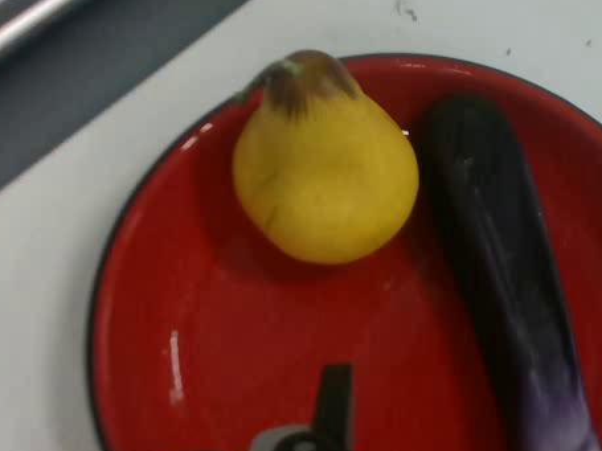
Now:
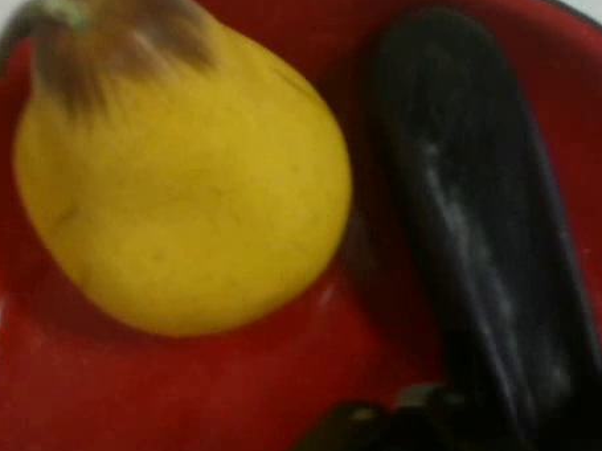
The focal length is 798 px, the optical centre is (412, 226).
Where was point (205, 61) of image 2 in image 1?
[353, 96]
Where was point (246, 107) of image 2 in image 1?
[370, 123]
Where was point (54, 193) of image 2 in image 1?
[264, 165]
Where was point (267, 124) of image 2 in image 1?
[379, 135]
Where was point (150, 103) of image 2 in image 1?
[326, 113]
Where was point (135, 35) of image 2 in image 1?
[323, 78]
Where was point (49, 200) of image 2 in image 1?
[259, 170]
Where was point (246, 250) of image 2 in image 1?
[363, 202]
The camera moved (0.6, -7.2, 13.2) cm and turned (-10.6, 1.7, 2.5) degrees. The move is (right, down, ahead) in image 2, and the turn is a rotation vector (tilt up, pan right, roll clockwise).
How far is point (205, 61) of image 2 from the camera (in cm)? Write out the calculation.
In image 1: (353, 96)
Lens distortion: small
Without the rotation = (353, 96) rotated by (10.6, -1.7, -2.5) degrees = (316, -59)
Parallax in y = -59 - 61 = -120 px
Pixels from centre = -59 - 226 = -285 px
Depth = (focal length · move down - pixels from centre · move ahead) / parallax = (798 · (-7.2) - (-285) · 13.2) / (-120) = (-5745.6 - (-3762)) / (-120) = -1983.6 / (-120) = 16.5 cm
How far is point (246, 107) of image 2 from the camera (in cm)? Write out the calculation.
In image 1: (370, 123)
Lens distortion: small
Without the rotation = (370, 123) rotated by (10.6, -1.7, -2.5) degrees = (336, -30)
Parallax in y = -30 - 107 = -137 px
Pixels from centre = -30 - 226 = -256 px
Depth = (focal length · move down - pixels from centre · move ahead) / parallax = (798 · (-7.2) - (-256) · 13.2) / (-137) = (-5745.6 - (-3379.2)) / (-137) = -2366.4 / (-137) = 17.3 cm
